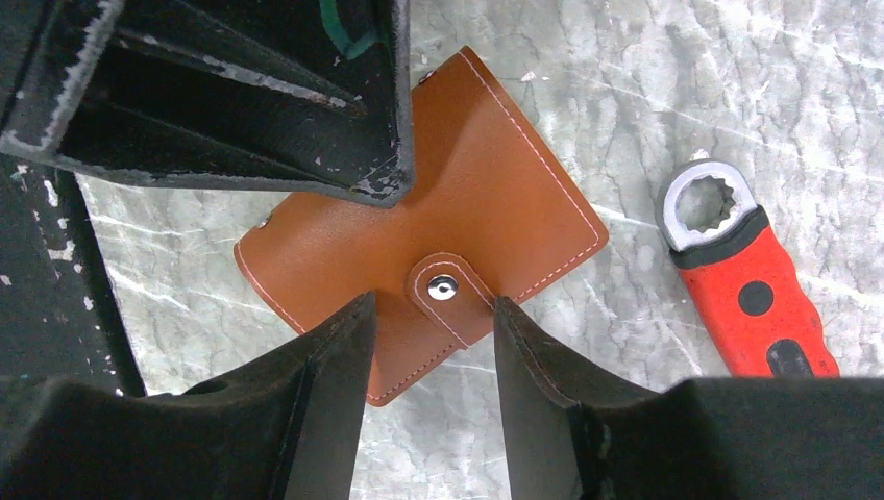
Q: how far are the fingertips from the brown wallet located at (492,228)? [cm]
It's 3.2 cm.
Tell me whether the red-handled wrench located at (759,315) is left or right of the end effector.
Right, judging by the image.
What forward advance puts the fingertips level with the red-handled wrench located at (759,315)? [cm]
About 0.5 cm.
